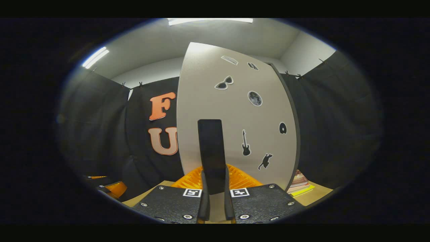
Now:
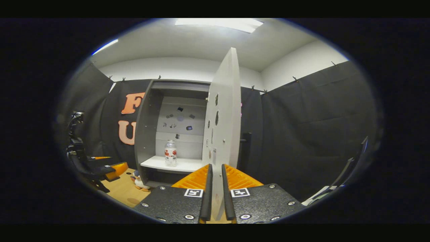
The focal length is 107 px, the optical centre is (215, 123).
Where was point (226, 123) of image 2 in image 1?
moved
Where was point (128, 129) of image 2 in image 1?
[162, 138]
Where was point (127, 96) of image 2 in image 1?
[152, 100]
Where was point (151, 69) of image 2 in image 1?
[171, 72]
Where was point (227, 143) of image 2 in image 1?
moved
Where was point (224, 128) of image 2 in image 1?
moved
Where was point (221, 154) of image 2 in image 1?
moved
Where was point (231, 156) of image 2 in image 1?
moved
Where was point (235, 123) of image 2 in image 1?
moved
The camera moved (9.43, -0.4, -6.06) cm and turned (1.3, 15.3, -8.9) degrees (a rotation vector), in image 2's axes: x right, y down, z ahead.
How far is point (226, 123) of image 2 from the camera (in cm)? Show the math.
Same point in image 1: it moved, so can't triangulate
Depth: about 8.9 cm
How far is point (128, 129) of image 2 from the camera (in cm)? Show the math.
Same point in image 1: (162, 138)
Lens distortion: too large to triangulate
Depth: about 43.6 cm
